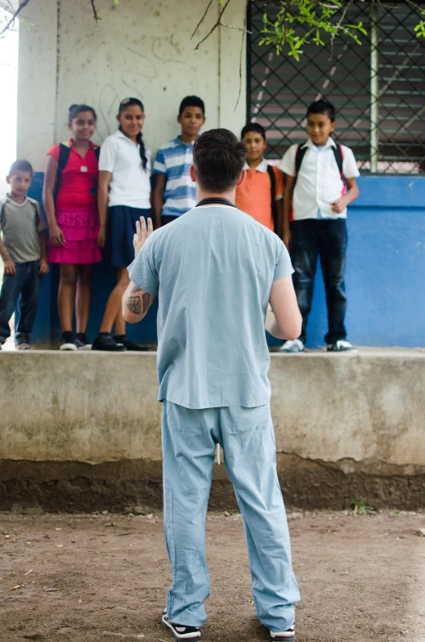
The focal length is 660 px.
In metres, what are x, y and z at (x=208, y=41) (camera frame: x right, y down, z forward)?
(-0.04, -2.27, 5.41)

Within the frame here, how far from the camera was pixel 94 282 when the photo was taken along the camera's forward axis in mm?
5379

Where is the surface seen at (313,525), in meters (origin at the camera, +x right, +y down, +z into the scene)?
(0.64, 1.30, 4.21)

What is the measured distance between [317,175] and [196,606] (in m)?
3.43

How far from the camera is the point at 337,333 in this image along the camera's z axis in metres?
4.80

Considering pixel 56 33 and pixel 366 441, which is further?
pixel 56 33

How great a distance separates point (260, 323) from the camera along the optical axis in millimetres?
2367

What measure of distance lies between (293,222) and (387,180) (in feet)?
3.38

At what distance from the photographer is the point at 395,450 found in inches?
174

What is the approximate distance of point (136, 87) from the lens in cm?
538

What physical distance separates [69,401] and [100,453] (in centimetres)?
40

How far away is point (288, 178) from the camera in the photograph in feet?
16.6

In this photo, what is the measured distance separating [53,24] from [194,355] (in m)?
4.14

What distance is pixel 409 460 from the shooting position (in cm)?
444

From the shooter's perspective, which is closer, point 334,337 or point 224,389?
point 224,389

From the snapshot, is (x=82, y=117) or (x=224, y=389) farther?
(x=82, y=117)

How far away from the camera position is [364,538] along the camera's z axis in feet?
13.0

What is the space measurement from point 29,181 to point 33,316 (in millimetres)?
1019

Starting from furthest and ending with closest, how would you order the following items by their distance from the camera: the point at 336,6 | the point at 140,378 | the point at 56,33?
the point at 56,33
the point at 140,378
the point at 336,6

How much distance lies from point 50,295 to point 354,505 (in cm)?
281

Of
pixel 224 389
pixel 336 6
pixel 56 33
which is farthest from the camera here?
pixel 56 33

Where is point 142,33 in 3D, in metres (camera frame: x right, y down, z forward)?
(-0.57, -2.33, 5.37)

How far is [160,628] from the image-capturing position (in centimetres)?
261
